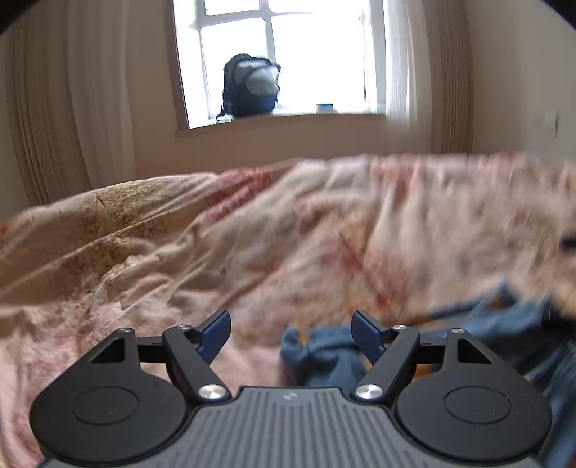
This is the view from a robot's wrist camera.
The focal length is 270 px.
| the point at 388,163 depth (from camera) | 18 inches |
| distance from the point at 261,34 to the point at 146,239 | 89 inches |
| the point at 146,239/the point at 135,130 farther from lens | The point at 135,130 |
